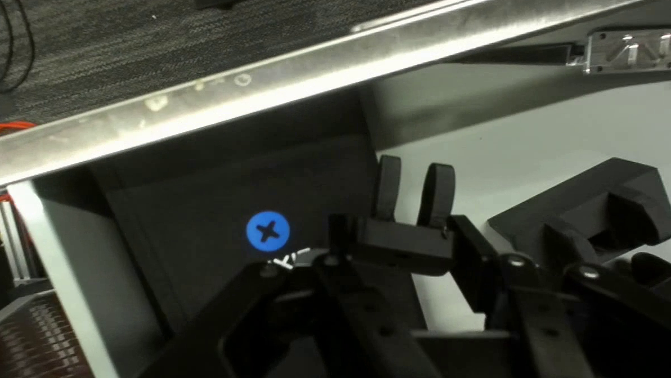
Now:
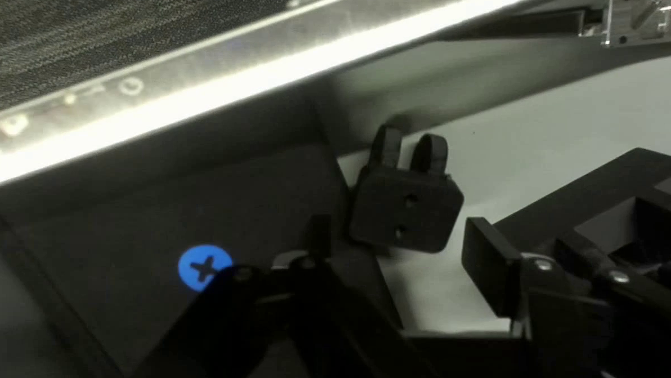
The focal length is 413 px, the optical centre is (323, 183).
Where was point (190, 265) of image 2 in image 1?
[256, 227]
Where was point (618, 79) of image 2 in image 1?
[598, 101]
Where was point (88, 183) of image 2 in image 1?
[183, 157]
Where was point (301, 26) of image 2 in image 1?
[364, 44]
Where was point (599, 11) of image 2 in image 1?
[581, 46]
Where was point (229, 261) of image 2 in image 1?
[287, 227]
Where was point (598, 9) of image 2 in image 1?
[581, 45]
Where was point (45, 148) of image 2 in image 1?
[177, 121]
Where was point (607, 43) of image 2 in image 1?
[587, 71]
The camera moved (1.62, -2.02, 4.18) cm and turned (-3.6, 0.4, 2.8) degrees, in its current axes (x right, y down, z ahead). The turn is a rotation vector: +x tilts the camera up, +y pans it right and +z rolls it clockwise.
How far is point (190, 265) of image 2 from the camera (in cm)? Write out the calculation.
In image 1: (256, 227)
Lens distortion: small
Corrected for the turn = (256, 227) rotated by (3.6, -0.4, -2.8) degrees = (255, 204)
Shift in x = 255 - 190 = 65 px
Pixels from centre = 255 - 323 = -68 px
Depth = (focal length * move right - pixels from centre * move ahead) / shift = (413 * 1.62 - (-68) * 4.18) / 65 = (669.06 - (-284.24)) / 65 = 953.3 / 65 = 14.7 cm
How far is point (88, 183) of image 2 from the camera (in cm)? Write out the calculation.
In image 1: (183, 157)
Lens distortion: small
Corrected for the turn = (183, 157) rotated by (3.6, -0.4, -2.8) degrees = (177, 138)
Shift in x = 177 - 88 = 89 px
Pixels from centre = 177 - 323 = -146 px
Depth = (focal length * move right - pixels from centre * move ahead) / shift = (413 * 1.62 - (-146) * 4.18) / 89 = (669.06 - (-610.28)) / 89 = 1279.34 / 89 = 14.4 cm
